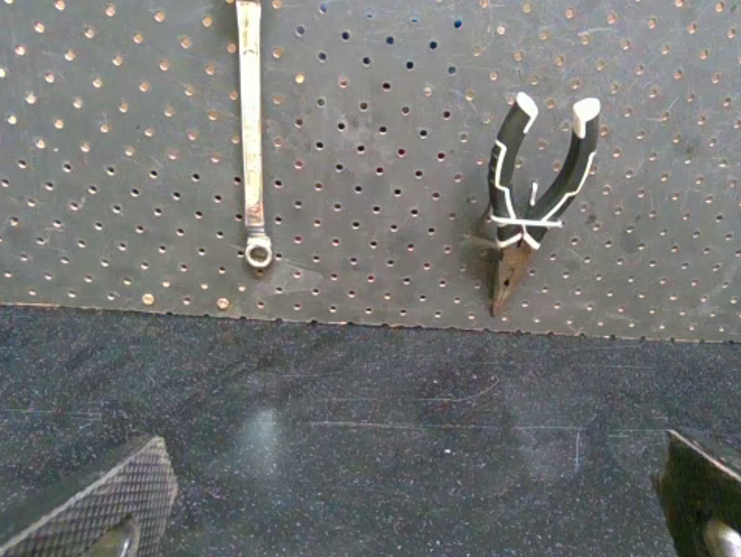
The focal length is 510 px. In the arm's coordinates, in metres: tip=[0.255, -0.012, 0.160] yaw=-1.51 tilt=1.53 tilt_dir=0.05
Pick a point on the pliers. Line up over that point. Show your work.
Pliers: pixel (511, 246)
Going straight down, the gripper lands: below the picture
Gap right in the picture ≈ 0.067 m
Gap up in the picture ≈ 0.240 m
Picture right, in the arm's axes = (cos(yaw), sin(yaw)) = (cos(-1.51), sin(-1.51)) = (0.061, -0.998)
Picture up, in the arm's axes = (-sin(yaw), cos(yaw)) = (0.998, 0.061)
Move = gap right × picture right + gap up × picture up = 0.067 × (0.061, -0.998) + 0.240 × (0.998, 0.061) = (0.244, -0.052) m
Target = tip + move = (0.255, -0.012) + (0.244, -0.052) = (0.499, -0.064) m
Distance to move = √(0.244² + (-0.052)²) = 0.249 m
Lined up before the move (within 0.02 m)? 0.249 ≥ 0.02, so no
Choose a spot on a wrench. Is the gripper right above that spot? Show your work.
Wrench: pixel (249, 122)
Going straight down, the gripper lands: below the picture
Gap right in the picture ≈ -0.111 m
Gap up in the picture ≈ 0.249 m
Picture right, in the arm's axes = (cos(yaw), sin(yaw)) = (cos(-1.51), sin(-1.51)) = (0.061, -0.998)
Picture up, in the arm's axes = (-sin(yaw), cos(yaw)) = (0.998, 0.061)
Move = gap right × picture right + gap up × picture up = -0.111 × (0.061, -0.998) + 0.249 × (0.998, 0.061) = (0.242, 0.126) m
Target = tip + move = (0.255, -0.012) + (0.242, 0.126) = (0.497, 0.114) m
Distance to move = √(0.242² + 0.126²) = 0.273 m
Lined up (within 0.02 m)? 0.273 ≥ 0.02, so no
